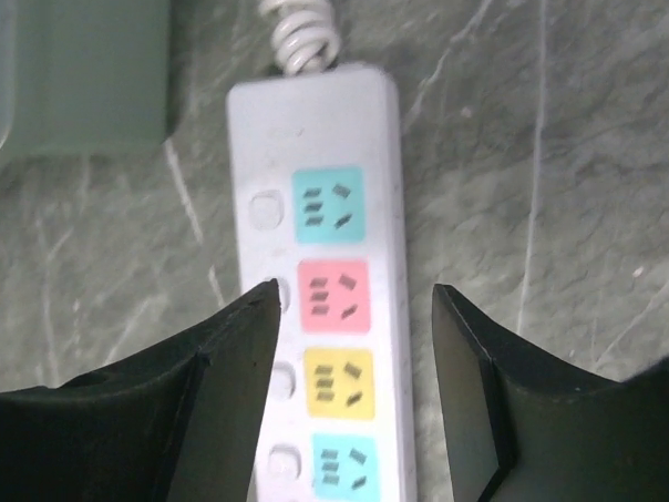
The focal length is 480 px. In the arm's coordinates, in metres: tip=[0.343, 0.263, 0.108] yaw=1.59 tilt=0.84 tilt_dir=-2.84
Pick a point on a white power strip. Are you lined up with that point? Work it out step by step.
White power strip: at (312, 122)
Going straight down, the gripper lands at: (421, 257)
Error right in the picture: about -0.044 m
Error up in the picture: about 0.064 m
Picture right, in the arm's axes = (cos(yaw), sin(yaw)) = (cos(1.59), sin(1.59)) = (-0.019, 1.000)
Picture up, in the arm's axes = (-sin(yaw), cos(yaw)) = (-1.000, -0.019)
Move = error right * picture right + error up * picture up = -0.044 * (-0.019, 1.000) + 0.064 * (-1.000, -0.019) = (-0.063, -0.045) m
Goal = tip + move = (0.343, 0.263) + (-0.063, -0.045) = (0.280, 0.218) m
Distance to move = sqrt((-0.063)^2 + (-0.045)^2) = 0.077 m
Lined up (within 0.02 m)? 0.077 >= 0.02, so no
